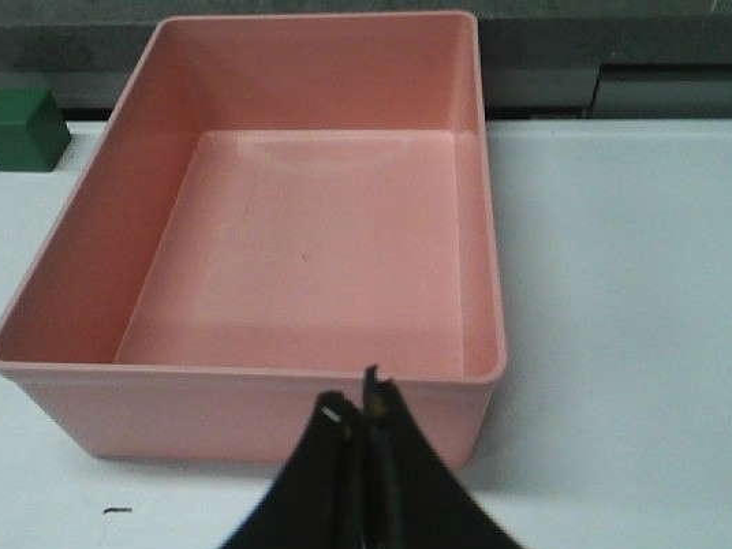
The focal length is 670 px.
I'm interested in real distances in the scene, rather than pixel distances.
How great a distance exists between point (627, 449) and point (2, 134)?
50.2 cm

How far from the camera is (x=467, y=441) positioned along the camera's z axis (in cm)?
34.1

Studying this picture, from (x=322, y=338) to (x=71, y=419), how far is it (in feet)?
0.504

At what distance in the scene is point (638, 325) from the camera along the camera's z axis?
434 millimetres

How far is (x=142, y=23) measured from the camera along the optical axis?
533 millimetres

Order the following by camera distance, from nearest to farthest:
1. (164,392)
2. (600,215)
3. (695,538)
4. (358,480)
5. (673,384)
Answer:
1. (358,480)
2. (164,392)
3. (695,538)
4. (673,384)
5. (600,215)

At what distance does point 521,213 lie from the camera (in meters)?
0.503

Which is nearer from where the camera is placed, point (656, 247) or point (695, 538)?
point (695, 538)

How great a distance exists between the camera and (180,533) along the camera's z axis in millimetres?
357

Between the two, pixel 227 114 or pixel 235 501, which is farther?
pixel 227 114

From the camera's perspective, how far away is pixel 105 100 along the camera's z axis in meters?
0.594

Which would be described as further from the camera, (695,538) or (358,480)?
(695,538)

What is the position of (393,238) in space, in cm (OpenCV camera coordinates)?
(2.0, -2.6, 48.7)

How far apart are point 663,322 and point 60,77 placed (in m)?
0.516

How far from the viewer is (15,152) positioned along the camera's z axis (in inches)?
21.29

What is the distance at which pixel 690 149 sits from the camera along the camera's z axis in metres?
0.542

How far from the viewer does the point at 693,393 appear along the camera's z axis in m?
0.402

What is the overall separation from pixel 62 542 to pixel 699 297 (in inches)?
16.03

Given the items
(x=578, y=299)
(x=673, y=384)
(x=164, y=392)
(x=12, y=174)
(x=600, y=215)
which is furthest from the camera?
(x=12, y=174)

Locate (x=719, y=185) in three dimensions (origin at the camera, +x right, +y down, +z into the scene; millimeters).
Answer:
(264, -67, 514)

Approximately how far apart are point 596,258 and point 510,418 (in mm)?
144

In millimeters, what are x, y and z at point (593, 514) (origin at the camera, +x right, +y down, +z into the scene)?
(117, 124, 357)

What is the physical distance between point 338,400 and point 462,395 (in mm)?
197
